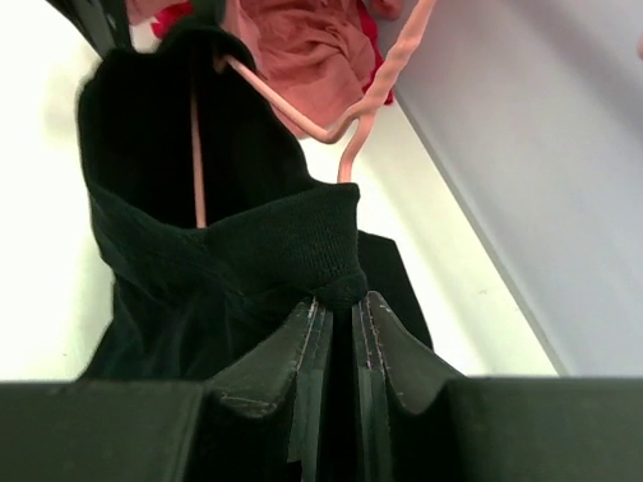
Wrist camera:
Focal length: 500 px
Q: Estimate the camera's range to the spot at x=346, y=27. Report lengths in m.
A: I'd say 0.714m.
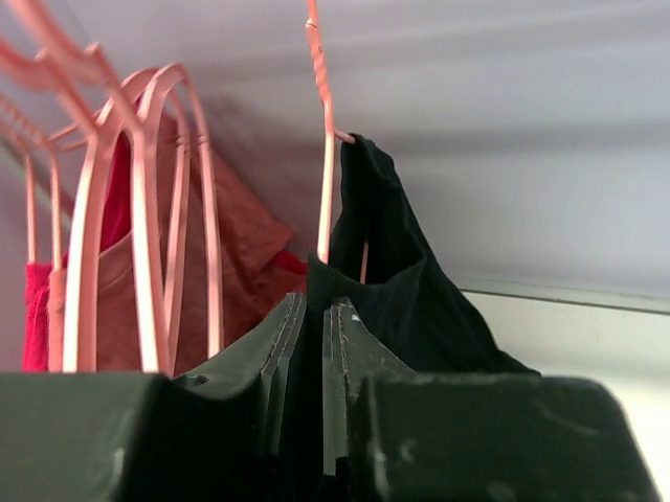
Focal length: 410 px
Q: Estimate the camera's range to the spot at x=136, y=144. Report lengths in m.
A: I'd say 0.249m.
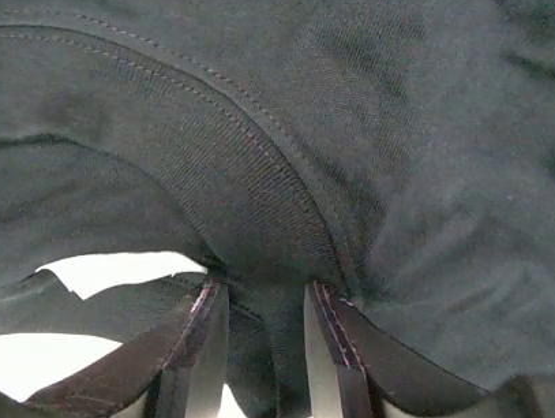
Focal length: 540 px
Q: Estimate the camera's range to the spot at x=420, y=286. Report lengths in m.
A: I'd say 0.151m.
